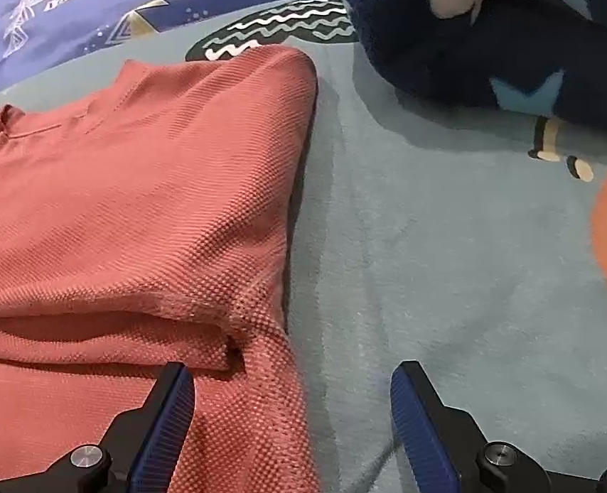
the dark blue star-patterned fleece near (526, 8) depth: 7in
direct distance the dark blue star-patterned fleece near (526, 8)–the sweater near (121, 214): 8in
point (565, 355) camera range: 5in
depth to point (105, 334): 6in
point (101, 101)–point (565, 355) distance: 11in
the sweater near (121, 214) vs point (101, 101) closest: The sweater near (121, 214)
